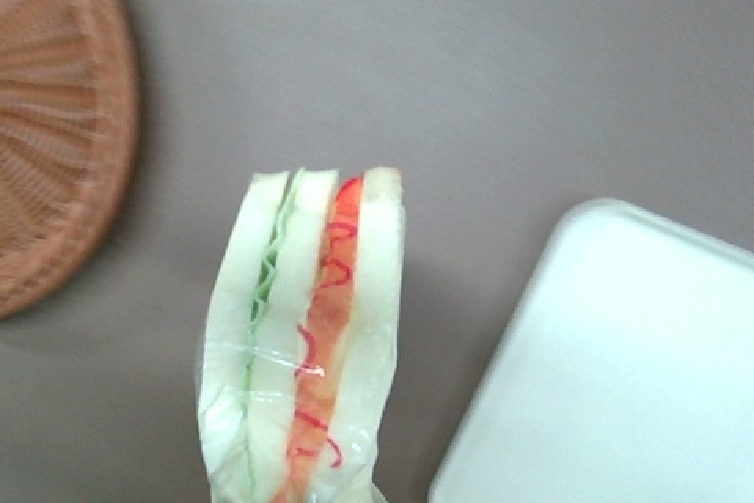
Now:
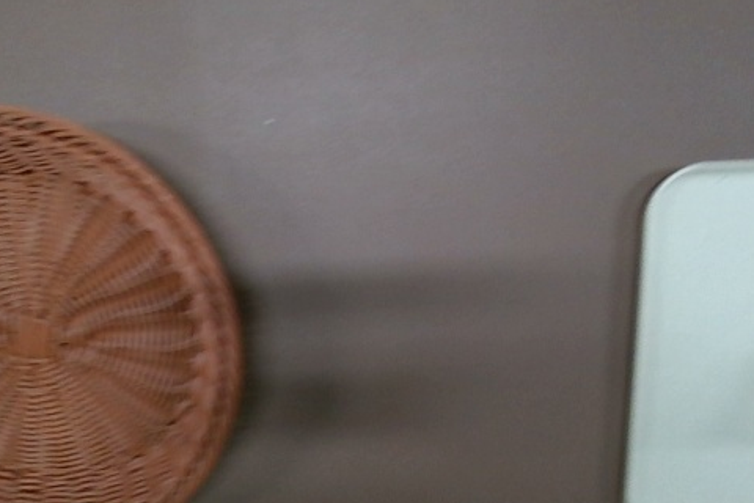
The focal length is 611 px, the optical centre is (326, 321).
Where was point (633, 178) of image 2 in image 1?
[563, 193]
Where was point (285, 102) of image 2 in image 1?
out of view
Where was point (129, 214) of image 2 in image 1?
[74, 10]
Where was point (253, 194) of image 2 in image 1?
[203, 46]
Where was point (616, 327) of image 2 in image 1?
[489, 327]
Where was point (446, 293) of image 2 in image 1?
hidden
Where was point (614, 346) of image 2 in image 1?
[480, 344]
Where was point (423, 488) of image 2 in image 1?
hidden
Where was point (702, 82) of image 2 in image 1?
[663, 130]
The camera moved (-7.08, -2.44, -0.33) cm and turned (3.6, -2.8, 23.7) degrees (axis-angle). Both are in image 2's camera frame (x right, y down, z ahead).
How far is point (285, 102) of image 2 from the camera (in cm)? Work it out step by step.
Match in image 1: out of view, so can't triangulate
Depth by eye ≈ 39.5 cm
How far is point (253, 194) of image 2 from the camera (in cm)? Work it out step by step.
Match in image 1: (203, 46)
Lens distortion: small
Without the rotation = (203, 46) rotated by (-3.6, 2.8, -23.7) degrees = (147, 156)
Shift in x = 147 - 253 = -106 px
Pixels from centre = 147 - 326 = -179 px
Depth = (focal length × move right - pixels from centre × move ahead) / shift = (611 × (-7.08) - (-179) × (-0.33)) / (-106) = (-4325.88 - 59.07) / (-106) = -4384.95 / (-106) = 41.4 cm
